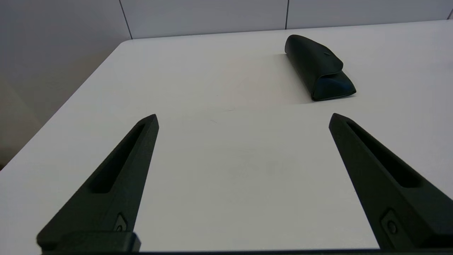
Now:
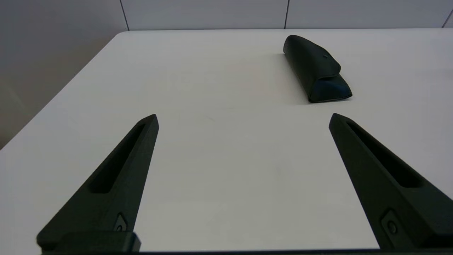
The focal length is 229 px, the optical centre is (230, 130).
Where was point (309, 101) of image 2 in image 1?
[312, 99]
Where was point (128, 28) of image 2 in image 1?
[131, 37]
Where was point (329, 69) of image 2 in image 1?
[331, 67]
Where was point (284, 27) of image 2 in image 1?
[285, 27]
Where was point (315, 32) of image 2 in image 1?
[316, 31]
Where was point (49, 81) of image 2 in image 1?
[56, 91]
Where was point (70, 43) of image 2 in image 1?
[76, 53]
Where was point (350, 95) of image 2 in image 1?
[354, 91]
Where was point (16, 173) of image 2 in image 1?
[26, 180]
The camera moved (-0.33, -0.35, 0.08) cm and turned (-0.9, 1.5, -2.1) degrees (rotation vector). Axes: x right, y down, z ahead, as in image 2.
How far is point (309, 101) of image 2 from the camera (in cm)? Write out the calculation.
Match in image 1: (312, 99)
Lens distortion: small
Without the rotation = (312, 99) rotated by (0.9, -1.5, 2.1) degrees = (307, 99)
Shift in x = 307 − 309 = -2 px, too small to triangulate
Estimated depth ≈ 34.2 cm
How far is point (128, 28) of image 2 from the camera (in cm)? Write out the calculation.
Match in image 1: (131, 37)
Lens distortion: small
Without the rotation = (131, 37) rotated by (0.9, -1.5, 2.1) degrees = (127, 28)
Shift in x = 127 − 128 = -1 px, too small to triangulate
Estimated depth ≈ 59.1 cm
